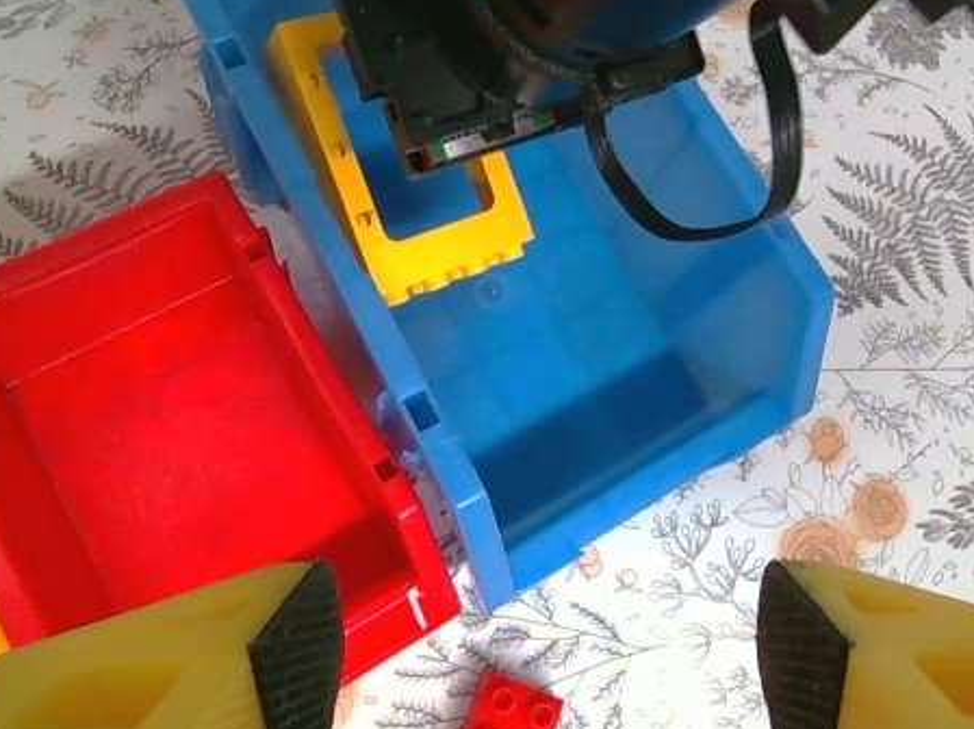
### From the middle of the image, which direction, left or right, should a sideways sweep go so that it meets the blue bin at (745, 356) on its way to the border?
right

### Compared with the left side of the image, does the right side show less or more of the red bin at (159, 421)?
less

### Reading the photo left to right like a line of English text, do you come to the blue bin at (745, 356) after or before the photo's centre?
after

